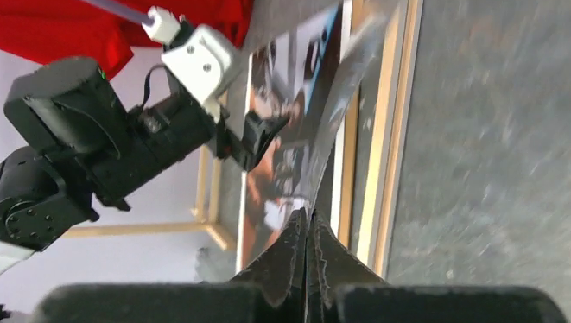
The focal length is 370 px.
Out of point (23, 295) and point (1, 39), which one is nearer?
point (1, 39)

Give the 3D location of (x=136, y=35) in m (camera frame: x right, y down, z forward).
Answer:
(-0.222, -0.189, 0.583)

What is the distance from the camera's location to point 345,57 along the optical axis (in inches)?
15.05

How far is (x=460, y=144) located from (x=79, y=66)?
278 millimetres

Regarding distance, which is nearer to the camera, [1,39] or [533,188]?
[533,188]

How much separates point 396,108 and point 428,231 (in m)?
0.103

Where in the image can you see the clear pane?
[349, 88]

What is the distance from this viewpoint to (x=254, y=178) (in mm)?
613

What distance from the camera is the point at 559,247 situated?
19.2 centimetres

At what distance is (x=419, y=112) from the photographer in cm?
29.1

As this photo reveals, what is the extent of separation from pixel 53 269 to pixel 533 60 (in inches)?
35.44

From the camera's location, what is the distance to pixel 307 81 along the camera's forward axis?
454 mm

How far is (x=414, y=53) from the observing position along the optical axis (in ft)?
0.972

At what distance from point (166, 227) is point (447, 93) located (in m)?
0.759

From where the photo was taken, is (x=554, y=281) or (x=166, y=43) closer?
(x=554, y=281)

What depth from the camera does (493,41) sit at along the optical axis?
23.4cm

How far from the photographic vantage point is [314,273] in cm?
8.3

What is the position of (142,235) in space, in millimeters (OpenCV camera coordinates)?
(-323, 168, 863)
